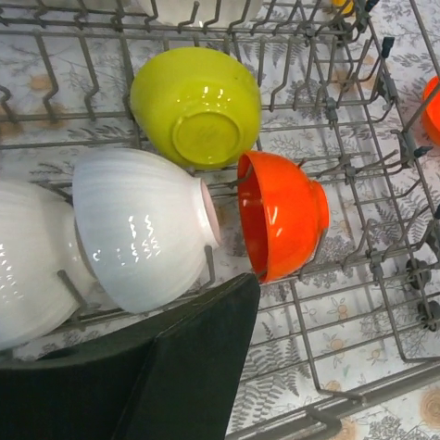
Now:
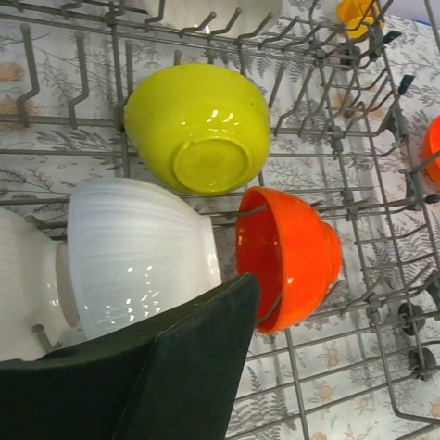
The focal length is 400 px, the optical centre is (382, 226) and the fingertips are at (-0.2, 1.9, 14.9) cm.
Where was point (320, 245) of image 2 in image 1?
[306, 201]
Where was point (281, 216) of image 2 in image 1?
[263, 174]
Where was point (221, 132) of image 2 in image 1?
[211, 105]
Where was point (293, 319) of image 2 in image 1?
[285, 267]
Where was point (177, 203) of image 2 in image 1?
[170, 167]
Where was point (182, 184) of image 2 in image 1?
[184, 158]
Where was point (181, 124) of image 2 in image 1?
[175, 102]
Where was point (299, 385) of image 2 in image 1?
[309, 336]
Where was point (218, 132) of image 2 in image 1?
[208, 106]
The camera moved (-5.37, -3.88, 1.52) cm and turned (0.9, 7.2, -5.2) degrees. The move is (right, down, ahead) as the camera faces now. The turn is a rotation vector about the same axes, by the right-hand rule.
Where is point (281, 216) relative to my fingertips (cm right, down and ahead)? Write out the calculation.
In image 1: (263, 174)
Lens distortion: small
Without the rotation = (263, 174) rotated by (-0.9, -7.2, 5.2) degrees = (212, 165)
Shift in x = 212 - 281 = -69 px
Pixels from centre = 212 - 382 = -170 px
Depth = (focal length * move right - pixels from centre * move ahead) / shift = (400 * (-5.37) - (-170) * 1.52) / (-69) = (-2148 - (-258.4)) / (-69) = -1889.6 / (-69) = 27.4 cm
Right of the camera = (x - centre x) * depth / focal length = (281 - 382) * 27.4 / 400 = -6.9 cm
Down from the camera = (y - centre y) * depth / focal length = (216 - 226) * 27.4 / 400 = -0.7 cm
From the fingertips = (right, down, depth) - fingertips = (-6.9, -0.7, 27.4) - (-0.2, 1.9, 14.9) = (-6.7, -2.6, 12.5) cm
Would closing now pinch that exact spot? no
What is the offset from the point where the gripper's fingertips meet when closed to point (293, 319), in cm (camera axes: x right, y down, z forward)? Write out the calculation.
In image 1: (285, 267)
Lens distortion: small
Without the rotation = (285, 267) rotated by (-0.9, -7.2, 5.2) degrees = (226, 263)
Shift in x = 226 - 293 = -67 px
Pixels from centre = 226 - 382 = -156 px
Depth = (focal length * move right - pixels from centre * move ahead) / shift = (400 * (-5.37) - (-156) * 1.52) / (-67) = (-2148 - (-237.12)) / (-67) = -1910.88 / (-67) = 28.5 cm
Right of the camera = (x - centre x) * depth / focal length = (293 - 382) * 28.5 / 400 = -6.3 cm
Down from the camera = (y - centre y) * depth / focal length = (319 - 226) * 28.5 / 400 = 6.6 cm
From the fingertips = (right, down, depth) - fingertips = (-6.3, 6.6, 28.5) - (-0.2, 1.9, 14.9) = (-6.1, 4.7, 13.6) cm
Would closing now pinch that exact spot? no
